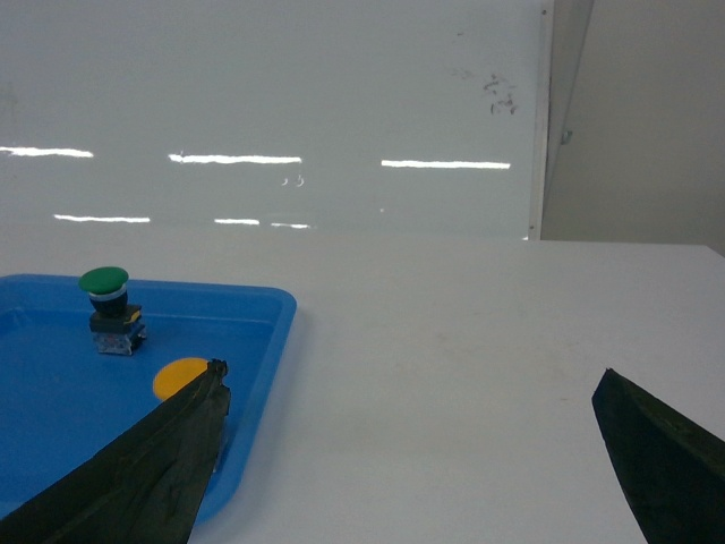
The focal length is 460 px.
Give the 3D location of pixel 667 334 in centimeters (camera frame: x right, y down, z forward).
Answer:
(31.6, 5.5, 48.9)

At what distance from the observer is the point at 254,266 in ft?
1.897

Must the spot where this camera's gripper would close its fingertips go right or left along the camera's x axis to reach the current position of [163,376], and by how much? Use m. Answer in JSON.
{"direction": "left", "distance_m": 0.145}

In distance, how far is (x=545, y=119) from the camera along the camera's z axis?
26.40 inches

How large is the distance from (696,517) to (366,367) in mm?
358

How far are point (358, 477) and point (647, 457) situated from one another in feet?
0.886

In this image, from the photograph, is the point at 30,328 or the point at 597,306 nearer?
the point at 30,328

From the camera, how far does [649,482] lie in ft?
0.276

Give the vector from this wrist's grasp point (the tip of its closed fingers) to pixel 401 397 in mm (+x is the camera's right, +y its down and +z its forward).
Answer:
(16, 75, 294)

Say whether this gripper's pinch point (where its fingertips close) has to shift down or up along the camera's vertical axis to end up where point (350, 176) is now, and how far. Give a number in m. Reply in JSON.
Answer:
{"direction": "up", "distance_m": 0.183}

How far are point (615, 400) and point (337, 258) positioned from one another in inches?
20.65

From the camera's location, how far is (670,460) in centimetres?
7.9

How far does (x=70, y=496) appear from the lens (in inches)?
2.52

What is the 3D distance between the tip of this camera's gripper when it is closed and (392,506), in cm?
24.2

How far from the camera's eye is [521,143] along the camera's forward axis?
0.677 m

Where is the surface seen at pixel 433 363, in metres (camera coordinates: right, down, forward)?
(0.058, 0.076, 0.435)

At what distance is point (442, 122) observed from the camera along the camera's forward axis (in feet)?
2.202

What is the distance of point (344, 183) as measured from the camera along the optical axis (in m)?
0.681

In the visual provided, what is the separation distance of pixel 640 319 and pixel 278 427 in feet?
1.354

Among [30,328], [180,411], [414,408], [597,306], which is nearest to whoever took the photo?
[180,411]

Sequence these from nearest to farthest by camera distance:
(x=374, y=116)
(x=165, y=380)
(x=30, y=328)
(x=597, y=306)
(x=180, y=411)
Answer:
(x=180, y=411), (x=165, y=380), (x=30, y=328), (x=597, y=306), (x=374, y=116)

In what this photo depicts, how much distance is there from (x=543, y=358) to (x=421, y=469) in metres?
0.185

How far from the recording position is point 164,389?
288 millimetres

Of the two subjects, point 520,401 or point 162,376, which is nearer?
point 162,376

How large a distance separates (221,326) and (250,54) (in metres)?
0.412

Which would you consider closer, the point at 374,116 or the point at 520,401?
the point at 520,401

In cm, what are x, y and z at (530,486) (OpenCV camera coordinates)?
(11.3, 14.5, 32.6)
